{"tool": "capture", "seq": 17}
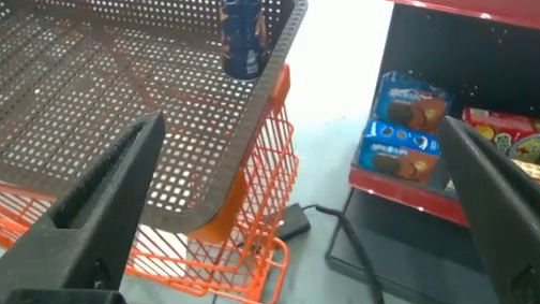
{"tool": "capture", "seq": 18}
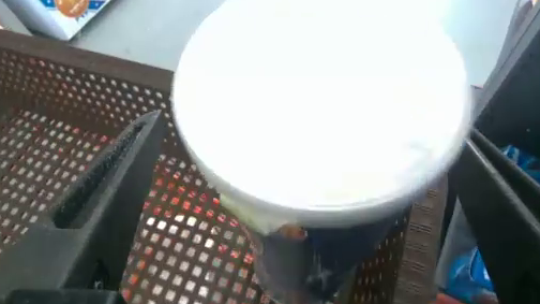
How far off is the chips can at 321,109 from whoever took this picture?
It's 93mm away.

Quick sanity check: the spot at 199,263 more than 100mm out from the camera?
Yes.

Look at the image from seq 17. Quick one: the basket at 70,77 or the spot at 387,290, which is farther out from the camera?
The spot at 387,290 is more distant.

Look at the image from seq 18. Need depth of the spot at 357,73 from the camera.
97mm.

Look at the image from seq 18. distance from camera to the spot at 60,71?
About 306mm.

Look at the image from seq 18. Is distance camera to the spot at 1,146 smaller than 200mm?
No.

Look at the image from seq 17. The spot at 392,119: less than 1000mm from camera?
Yes.

